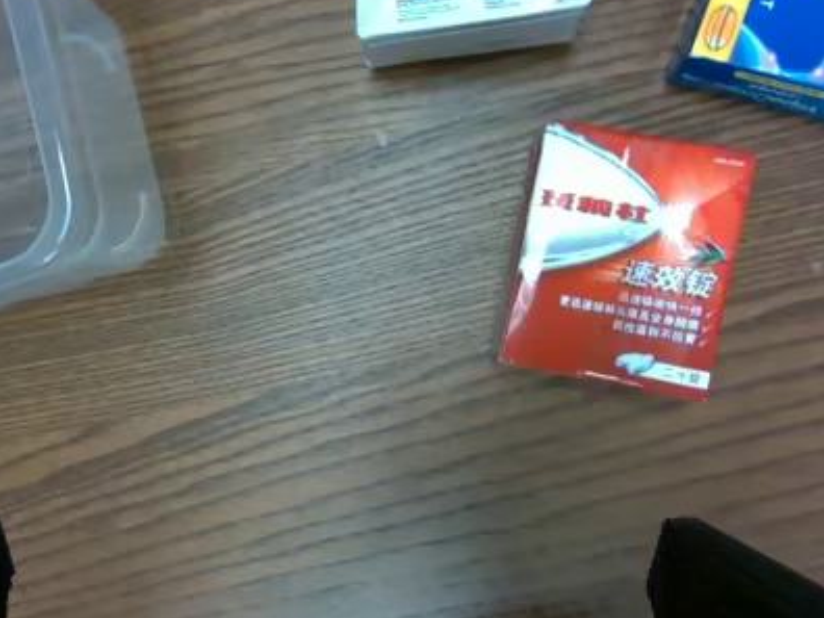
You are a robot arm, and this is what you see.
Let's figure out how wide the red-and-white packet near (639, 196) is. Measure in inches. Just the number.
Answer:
2.7
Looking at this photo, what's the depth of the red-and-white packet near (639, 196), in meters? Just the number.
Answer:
0.232
